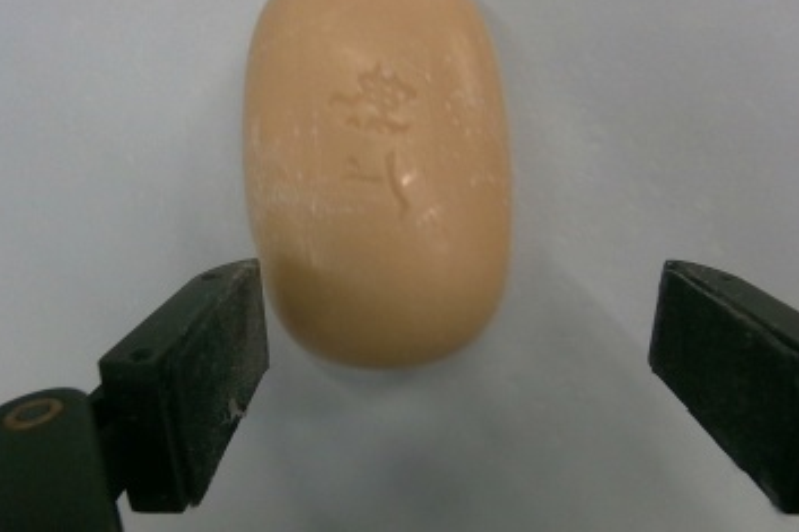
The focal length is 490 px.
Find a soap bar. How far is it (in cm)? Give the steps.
Location: (379, 166)
Endpoints: (245, 177), (508, 177)
Size in pixels = 508 - 245 = 263 px
Physical size: about 5.4 cm
Depth = focal length * physical size / size in pixels = 490 * 5.4 / 263 = 10.1 cm
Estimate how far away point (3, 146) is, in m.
0.122
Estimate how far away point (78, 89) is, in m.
0.122
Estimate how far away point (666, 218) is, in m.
0.123
